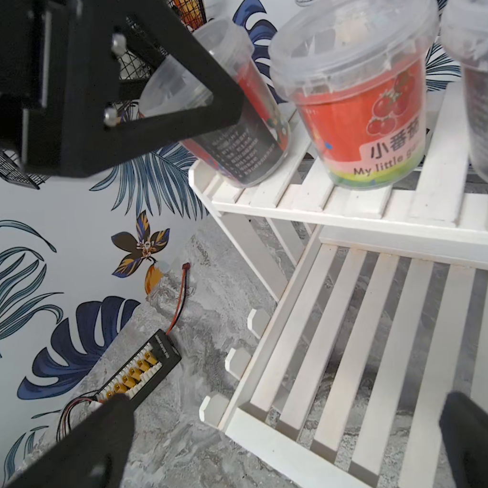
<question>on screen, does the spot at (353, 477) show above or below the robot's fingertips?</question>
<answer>below</answer>
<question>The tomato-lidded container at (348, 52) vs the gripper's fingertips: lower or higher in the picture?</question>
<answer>higher</answer>
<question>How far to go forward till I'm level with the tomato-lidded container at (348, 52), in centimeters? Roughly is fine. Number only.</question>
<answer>7</answer>
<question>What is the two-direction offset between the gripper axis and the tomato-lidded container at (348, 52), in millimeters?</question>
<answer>right: 20 / up: 90</answer>
